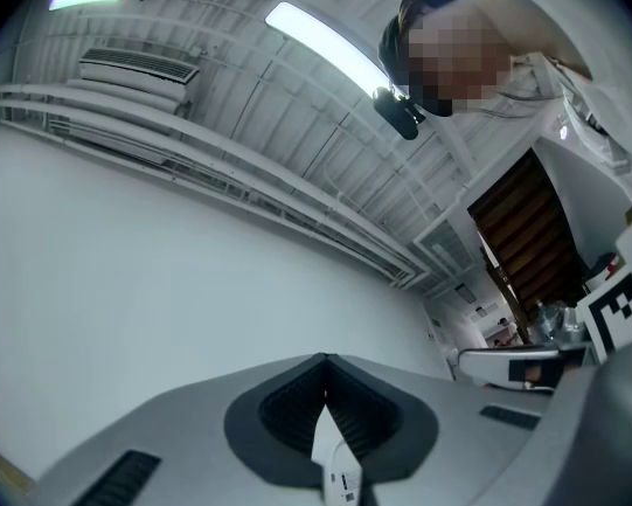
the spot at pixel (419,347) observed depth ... 1.68 m
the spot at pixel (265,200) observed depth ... 1.44 m
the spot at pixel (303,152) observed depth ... 1.46 m
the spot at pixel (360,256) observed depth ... 1.90 m
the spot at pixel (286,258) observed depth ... 1.42 m
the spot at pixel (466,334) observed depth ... 3.25 m
